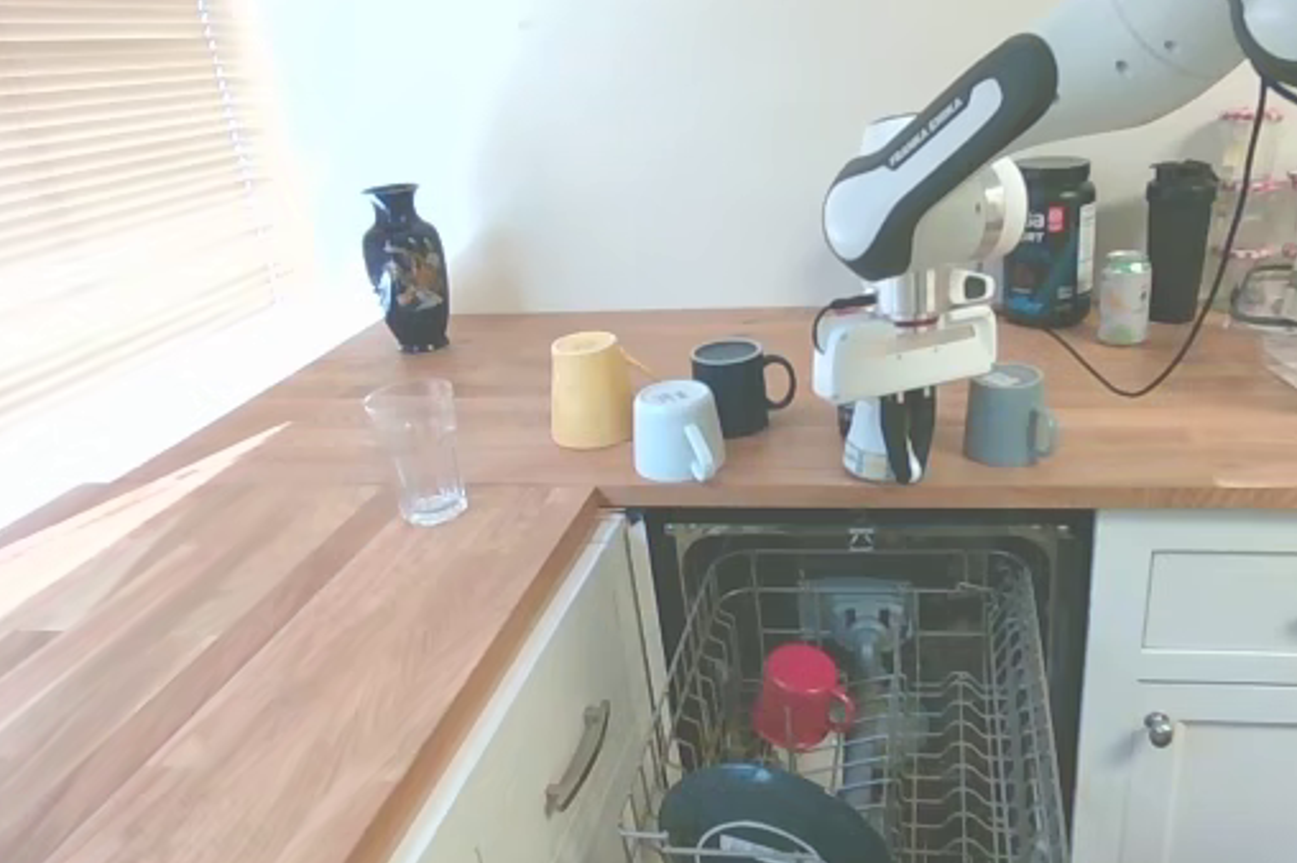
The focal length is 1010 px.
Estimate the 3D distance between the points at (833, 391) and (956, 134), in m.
0.29
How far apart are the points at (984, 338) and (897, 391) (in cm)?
10.8
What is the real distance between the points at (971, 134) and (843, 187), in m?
0.14
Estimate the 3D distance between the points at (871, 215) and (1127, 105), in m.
0.20
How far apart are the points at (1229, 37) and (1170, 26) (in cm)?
3.4
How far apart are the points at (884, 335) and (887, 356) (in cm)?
2.0
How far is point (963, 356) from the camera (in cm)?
100.6
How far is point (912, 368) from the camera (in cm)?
97.9
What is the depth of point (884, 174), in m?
0.78
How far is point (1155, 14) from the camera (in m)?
0.61
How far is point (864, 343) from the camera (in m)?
0.95
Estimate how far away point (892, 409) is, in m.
0.99
